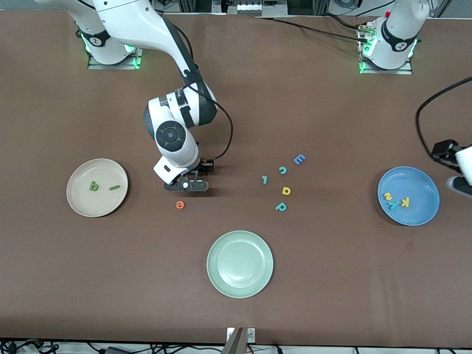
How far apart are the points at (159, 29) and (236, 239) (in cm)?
62.6
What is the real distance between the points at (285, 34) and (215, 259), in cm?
88.9
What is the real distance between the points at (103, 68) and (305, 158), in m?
0.83
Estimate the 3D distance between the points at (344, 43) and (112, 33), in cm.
91.6
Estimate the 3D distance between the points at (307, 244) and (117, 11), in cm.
79.6
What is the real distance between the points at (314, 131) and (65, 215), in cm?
87.8
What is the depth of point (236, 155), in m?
1.15
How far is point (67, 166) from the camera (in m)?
1.14
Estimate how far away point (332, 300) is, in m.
1.00
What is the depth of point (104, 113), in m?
1.20
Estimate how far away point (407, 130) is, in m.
1.18
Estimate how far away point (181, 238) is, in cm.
105.7
